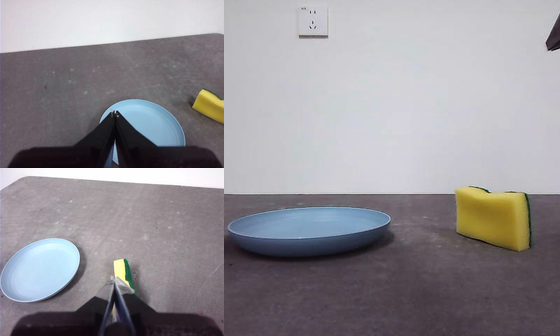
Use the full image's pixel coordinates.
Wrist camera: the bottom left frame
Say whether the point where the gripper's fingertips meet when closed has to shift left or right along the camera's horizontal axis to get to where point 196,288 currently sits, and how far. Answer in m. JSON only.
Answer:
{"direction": "right", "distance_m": 0.181}

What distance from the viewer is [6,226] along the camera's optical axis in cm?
58.1

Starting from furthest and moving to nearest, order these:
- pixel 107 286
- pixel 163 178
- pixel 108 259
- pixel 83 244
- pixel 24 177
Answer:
pixel 24 177 > pixel 163 178 > pixel 83 244 > pixel 108 259 > pixel 107 286

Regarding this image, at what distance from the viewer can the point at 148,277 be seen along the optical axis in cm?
38.2

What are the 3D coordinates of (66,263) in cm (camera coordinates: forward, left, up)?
(42.9, 13.2, -3.2)

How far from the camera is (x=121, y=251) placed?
1.469 ft

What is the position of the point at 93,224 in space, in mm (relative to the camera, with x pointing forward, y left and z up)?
(543, 73, 94)

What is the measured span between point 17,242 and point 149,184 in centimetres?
57.0

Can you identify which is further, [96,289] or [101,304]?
[96,289]

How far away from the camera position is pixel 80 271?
416mm

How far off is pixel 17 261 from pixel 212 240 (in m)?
0.545

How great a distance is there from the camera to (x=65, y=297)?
0.369 metres

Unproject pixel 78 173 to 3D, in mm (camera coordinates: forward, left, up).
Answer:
(784, 177, 387)

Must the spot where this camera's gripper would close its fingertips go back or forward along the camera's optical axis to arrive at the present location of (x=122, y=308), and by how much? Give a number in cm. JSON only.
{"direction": "back", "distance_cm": 4.2}

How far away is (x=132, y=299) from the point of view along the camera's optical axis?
9.3 cm

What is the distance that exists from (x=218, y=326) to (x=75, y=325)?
1.124 feet

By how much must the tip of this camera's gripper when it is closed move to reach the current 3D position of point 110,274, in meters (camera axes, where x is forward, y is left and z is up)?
(0.265, 0.011, -0.032)

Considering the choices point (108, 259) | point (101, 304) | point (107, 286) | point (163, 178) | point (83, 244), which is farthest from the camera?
point (163, 178)

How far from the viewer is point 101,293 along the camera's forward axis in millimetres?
99

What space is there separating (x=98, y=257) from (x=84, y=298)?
12.2cm

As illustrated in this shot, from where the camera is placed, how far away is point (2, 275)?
40.2 cm

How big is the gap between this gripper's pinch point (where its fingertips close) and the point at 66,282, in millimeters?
264

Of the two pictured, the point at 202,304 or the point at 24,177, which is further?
the point at 24,177

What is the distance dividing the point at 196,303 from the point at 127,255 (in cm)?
19.6

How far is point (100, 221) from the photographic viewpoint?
550mm

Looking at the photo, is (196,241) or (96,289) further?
(196,241)

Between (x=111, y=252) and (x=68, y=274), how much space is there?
0.428 ft
